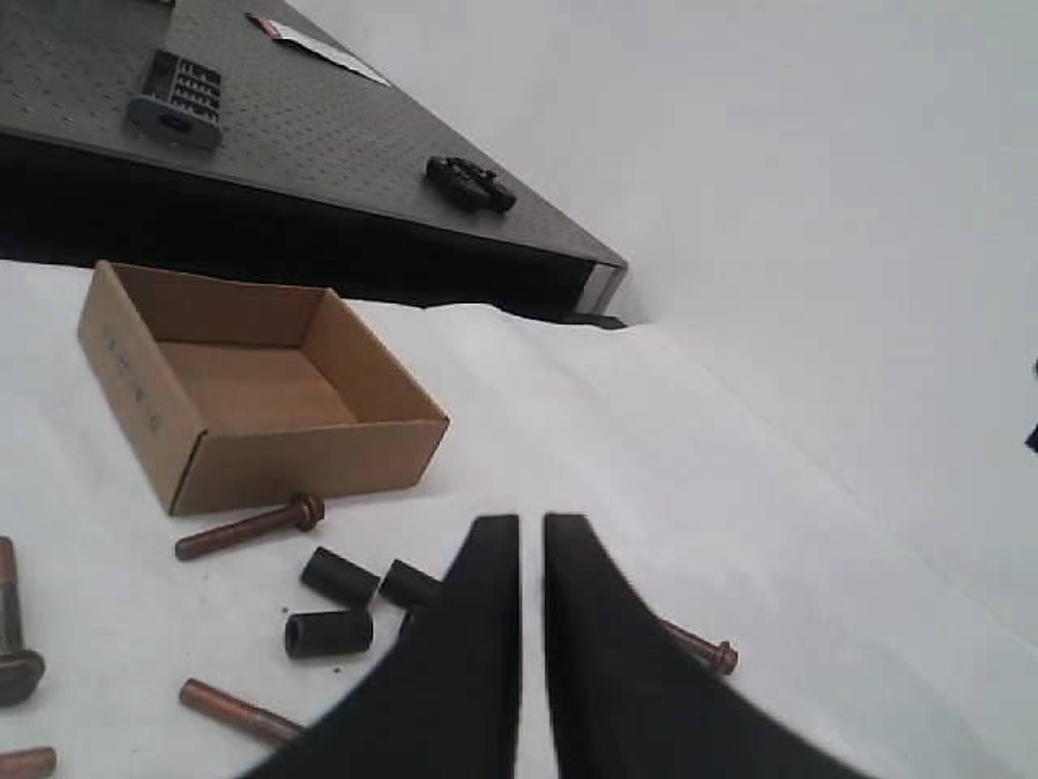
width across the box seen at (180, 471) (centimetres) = 18.2
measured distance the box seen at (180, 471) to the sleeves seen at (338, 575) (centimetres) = 8.4
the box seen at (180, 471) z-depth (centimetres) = 36.1
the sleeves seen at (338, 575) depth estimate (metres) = 0.366
